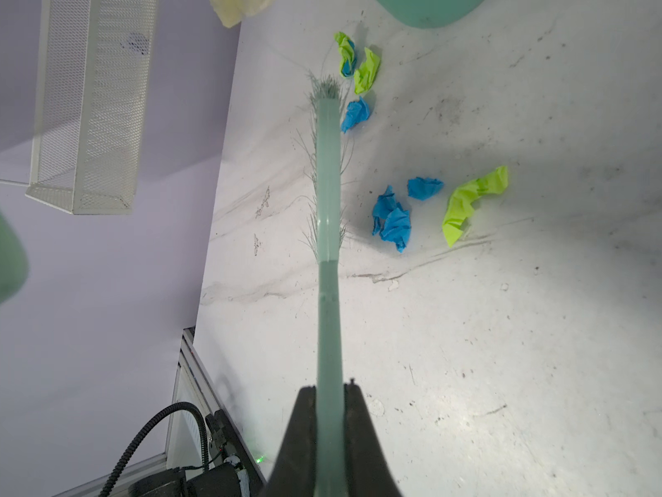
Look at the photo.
From the lens, the spot at [528, 124] is about 6in away.
Looking through the camera, the spot at [284, 53] is about 14in away.
Along the camera's viewing axis, the spot at [305, 357] is 12in out.
